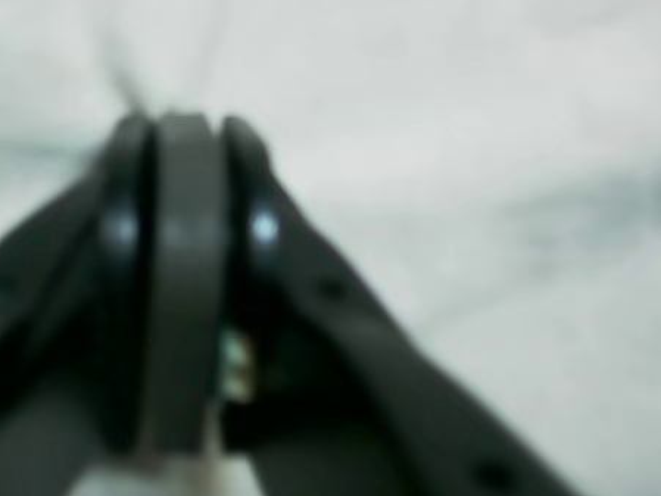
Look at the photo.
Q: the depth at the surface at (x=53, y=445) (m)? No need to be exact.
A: 0.09
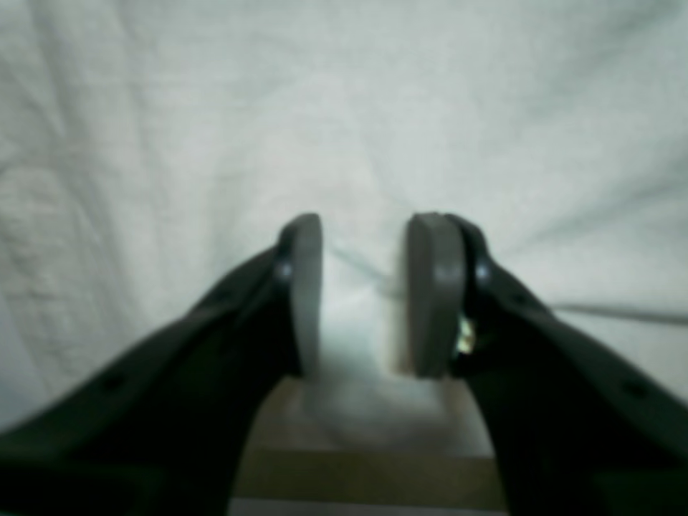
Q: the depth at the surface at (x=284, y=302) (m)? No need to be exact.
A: 0.09
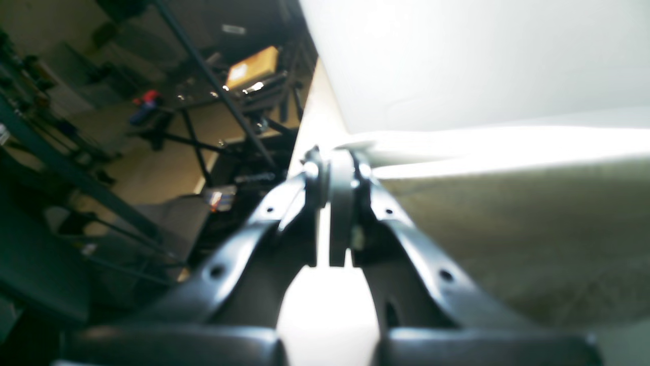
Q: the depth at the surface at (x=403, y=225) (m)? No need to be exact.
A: 0.08
